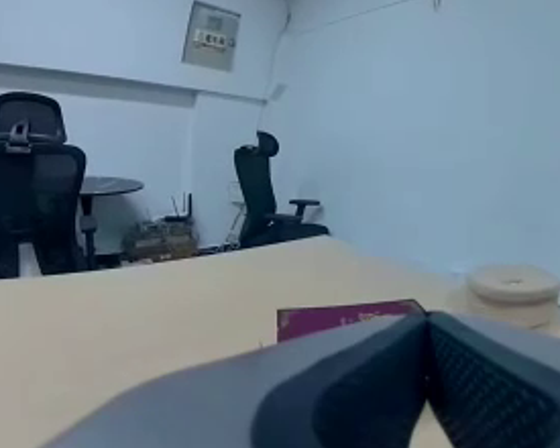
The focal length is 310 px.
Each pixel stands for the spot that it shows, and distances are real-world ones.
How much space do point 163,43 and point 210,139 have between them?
890 mm

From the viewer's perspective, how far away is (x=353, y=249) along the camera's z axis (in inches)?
40.01

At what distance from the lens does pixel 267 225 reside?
2247 millimetres

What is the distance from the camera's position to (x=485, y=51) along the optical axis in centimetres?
116.4

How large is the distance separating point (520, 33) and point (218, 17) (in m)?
2.47

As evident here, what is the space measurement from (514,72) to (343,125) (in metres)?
1.29

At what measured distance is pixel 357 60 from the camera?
6.486 feet

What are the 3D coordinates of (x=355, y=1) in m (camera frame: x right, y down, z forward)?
(0.439, -1.683, 1.936)

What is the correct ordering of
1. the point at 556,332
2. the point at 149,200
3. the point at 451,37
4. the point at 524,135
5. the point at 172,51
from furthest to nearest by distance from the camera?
the point at 149,200 > the point at 172,51 > the point at 451,37 > the point at 524,135 > the point at 556,332

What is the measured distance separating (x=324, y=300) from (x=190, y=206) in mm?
2313

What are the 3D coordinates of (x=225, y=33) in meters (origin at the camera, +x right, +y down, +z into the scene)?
(-0.602, -1.627, 2.570)

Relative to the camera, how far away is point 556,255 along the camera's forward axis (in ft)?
3.39

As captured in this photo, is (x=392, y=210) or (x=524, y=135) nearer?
(x=524, y=135)

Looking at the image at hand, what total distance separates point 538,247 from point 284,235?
1632 mm

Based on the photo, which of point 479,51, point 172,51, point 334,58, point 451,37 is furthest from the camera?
point 172,51

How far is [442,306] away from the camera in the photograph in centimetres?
60.5

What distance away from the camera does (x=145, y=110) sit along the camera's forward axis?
2.55m

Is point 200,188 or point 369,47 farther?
point 200,188

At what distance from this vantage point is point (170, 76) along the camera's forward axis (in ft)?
8.17

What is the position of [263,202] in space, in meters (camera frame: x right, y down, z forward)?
(-0.116, -0.148, 2.278)

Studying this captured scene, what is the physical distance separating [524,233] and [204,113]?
263.0 cm

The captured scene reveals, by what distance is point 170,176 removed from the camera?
279.4 cm

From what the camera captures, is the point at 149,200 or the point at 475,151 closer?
the point at 475,151
